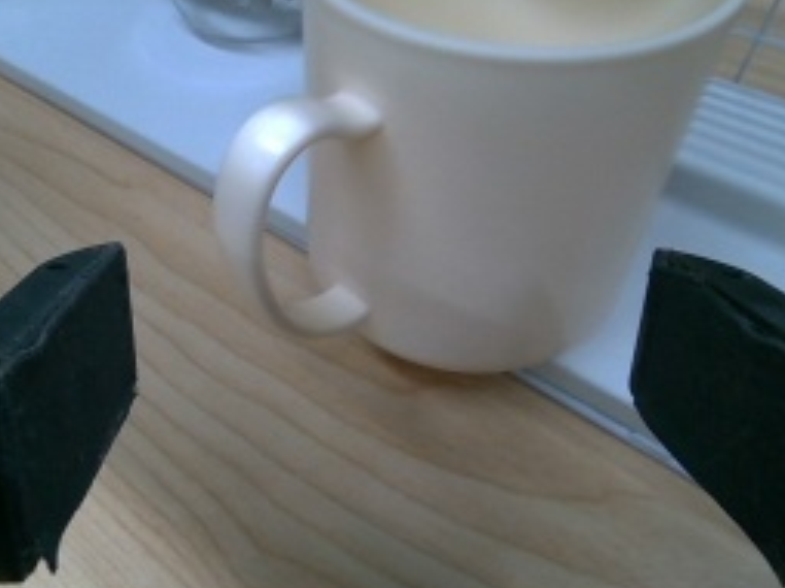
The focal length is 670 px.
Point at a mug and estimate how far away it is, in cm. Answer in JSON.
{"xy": [517, 125], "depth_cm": 11.8}
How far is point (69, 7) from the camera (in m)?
0.301
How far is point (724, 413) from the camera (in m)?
0.082
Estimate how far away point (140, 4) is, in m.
0.300
